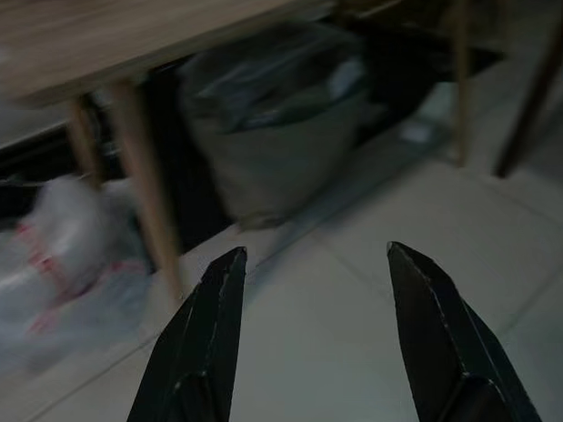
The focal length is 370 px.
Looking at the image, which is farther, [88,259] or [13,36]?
[88,259]

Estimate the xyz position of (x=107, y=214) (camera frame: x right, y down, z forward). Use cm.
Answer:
(-45.5, 0.8, 97.4)

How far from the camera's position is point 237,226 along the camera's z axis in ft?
3.844

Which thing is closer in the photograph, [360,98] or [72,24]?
[72,24]

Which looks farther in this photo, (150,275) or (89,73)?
(150,275)

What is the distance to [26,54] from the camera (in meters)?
0.458

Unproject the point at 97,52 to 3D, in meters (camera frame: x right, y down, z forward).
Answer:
(-0.221, -0.191, 0.446)

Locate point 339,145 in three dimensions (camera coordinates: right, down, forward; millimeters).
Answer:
(161, -183, 1023)

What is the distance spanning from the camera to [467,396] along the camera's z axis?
0.068 m

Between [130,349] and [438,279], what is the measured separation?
99.6cm

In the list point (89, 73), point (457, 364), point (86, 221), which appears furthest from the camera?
point (86, 221)

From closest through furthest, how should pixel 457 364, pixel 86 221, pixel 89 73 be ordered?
pixel 457 364, pixel 89 73, pixel 86 221

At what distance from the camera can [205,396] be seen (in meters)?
0.069

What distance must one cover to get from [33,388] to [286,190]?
782 mm

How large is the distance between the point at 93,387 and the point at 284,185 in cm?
68.1

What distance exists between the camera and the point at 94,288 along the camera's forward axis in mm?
942

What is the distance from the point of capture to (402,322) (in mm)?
95

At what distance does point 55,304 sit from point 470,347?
1.011 metres

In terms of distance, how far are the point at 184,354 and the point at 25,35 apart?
60.4 cm

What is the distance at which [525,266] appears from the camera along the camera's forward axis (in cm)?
97.4

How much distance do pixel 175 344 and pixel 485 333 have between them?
0.198 feet

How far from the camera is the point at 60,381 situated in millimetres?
888

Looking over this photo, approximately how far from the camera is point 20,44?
1.587 feet
